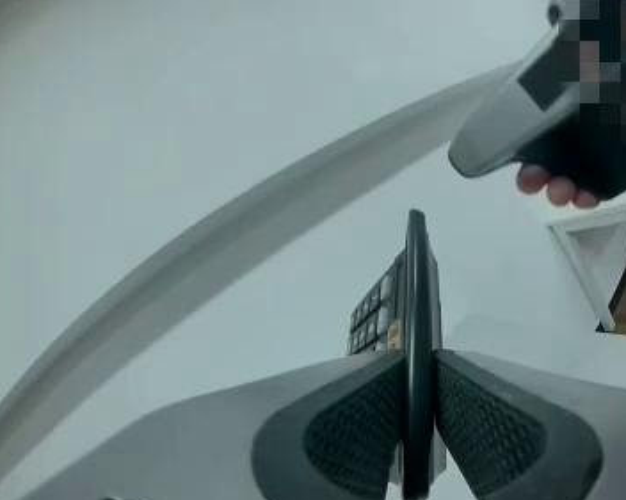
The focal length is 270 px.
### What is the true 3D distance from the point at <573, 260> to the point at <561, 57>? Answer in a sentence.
The actual distance between the point at <573, 260> and the point at <561, 57> is close to 1235 mm.

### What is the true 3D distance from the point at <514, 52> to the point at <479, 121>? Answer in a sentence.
The actual distance between the point at <514, 52> and the point at <479, 121> is close to 1215 mm.

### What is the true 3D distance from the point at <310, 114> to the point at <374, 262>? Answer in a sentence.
The actual distance between the point at <310, 114> and the point at <374, 262> is close to 438 mm.

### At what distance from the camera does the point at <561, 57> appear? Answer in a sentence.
The point at <561, 57> lies at roughly 61 mm from the camera.

